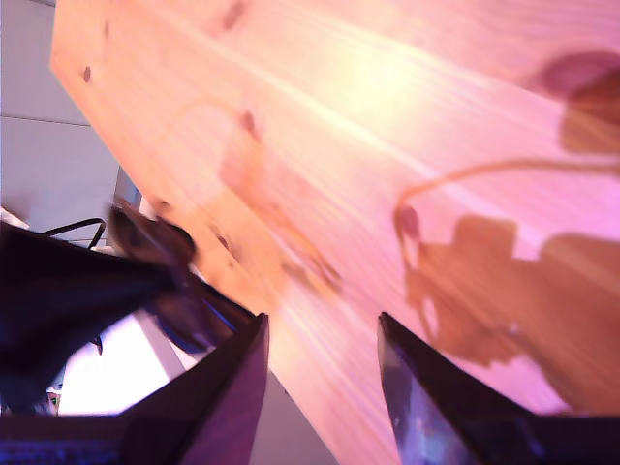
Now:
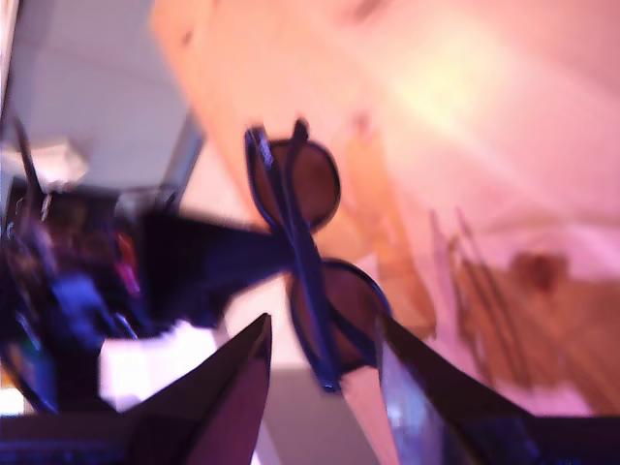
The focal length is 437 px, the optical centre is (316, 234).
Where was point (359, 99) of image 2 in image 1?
[243, 100]
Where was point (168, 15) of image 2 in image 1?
[66, 55]
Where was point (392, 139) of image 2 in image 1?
[277, 132]
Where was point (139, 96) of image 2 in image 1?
[64, 142]
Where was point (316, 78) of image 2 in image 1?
[204, 89]
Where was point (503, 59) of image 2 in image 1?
[349, 40]
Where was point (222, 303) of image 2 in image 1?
moved
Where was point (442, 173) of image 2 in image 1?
[321, 154]
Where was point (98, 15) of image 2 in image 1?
[6, 69]
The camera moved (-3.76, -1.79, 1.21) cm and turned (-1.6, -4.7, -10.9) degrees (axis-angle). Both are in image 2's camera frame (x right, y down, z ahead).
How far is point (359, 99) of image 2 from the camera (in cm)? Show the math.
In image 1: (243, 100)
Lens distortion: small
With the camera's turn undone = (243, 100) rotated by (1.6, 4.7, 10.9) degrees = (306, 80)
Parallax in x = 306 − 359 = -53 px
Pixels from centre = 306 − 316 = -10 px
Depth = (focal length × move right − pixels from centre × move ahead) ÷ parallax = (437 × (-3.76) − (-10) × 1.21) ÷ (-53) = (-1643.12 − (-12.1)) ÷ (-53) = -1631.02 ÷ (-53) = 30.8 cm
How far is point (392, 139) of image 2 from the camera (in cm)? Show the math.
In image 1: (277, 132)
Lens distortion: small
With the camera's turn undone = (277, 132) rotated by (1.6, 4.7, 10.9) degrees = (334, 117)
Parallax in x = 334 − 392 = -58 px
Pixels from centre = 334 − 316 = 18 px
Depth = (focal length × move right − pixels from centre × move ahead) ÷ parallax = (437 × (-3.76) − 18 × 1.21) ÷ (-58) = (-1643.12 − 21.78) ÷ (-58) = -1664.9 ÷ (-58) = 28.7 cm
